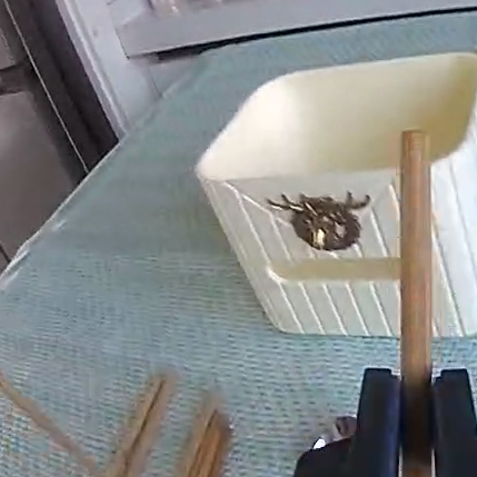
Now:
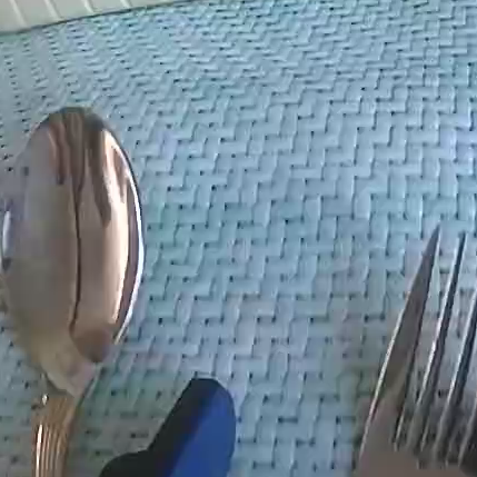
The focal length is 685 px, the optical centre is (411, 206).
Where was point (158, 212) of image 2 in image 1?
hidden
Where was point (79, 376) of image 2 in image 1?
out of view
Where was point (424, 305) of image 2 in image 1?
out of view
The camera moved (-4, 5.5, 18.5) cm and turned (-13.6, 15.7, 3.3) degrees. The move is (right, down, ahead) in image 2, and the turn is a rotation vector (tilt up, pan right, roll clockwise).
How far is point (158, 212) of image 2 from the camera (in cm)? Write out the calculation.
In image 1: hidden, so can't triangulate
Depth ≈ 16.1 cm
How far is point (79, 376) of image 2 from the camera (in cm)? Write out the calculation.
In image 1: out of view, so can't triangulate
Depth ≈ 13.2 cm
